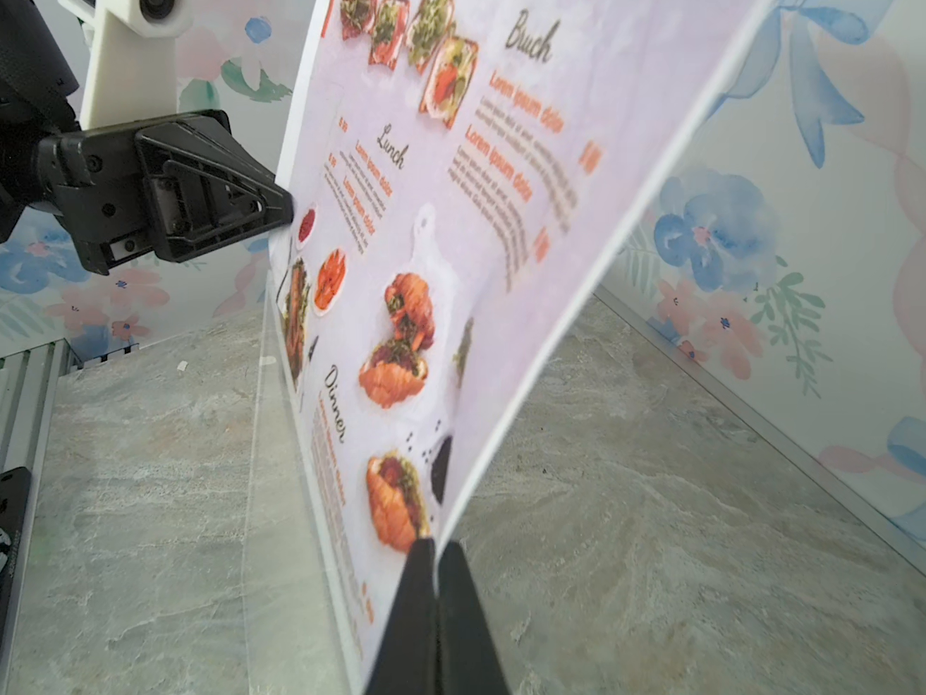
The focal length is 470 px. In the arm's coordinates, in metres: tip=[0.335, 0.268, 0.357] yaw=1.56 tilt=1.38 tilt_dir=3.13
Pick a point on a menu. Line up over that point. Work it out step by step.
Menu: pixel (539, 10)
Where the gripper would land: below the picture
Error right in the picture ≈ 0.019 m
Error up in the picture ≈ 0.067 m
Picture right, in the arm's axes = (cos(yaw), sin(yaw)) = (cos(1.56), sin(1.56)) = (0.011, 1.000)
Picture up, in the arm's axes = (-sin(yaw), cos(yaw)) = (-1.000, 0.011)
Move = error right × picture right + error up × picture up = 0.019 × (0.011, 1.000) + 0.067 × (-1.000, 0.011) = (-0.067, 0.020) m
Goal = tip + move = (0.335, 0.268) + (-0.067, 0.020) = (0.268, 0.288) m
Distance to move = √((-0.067)² + 0.020²) = 0.070 m
Lined up before the move (within 0.02 m)? 0.070 ≥ 0.02, so no
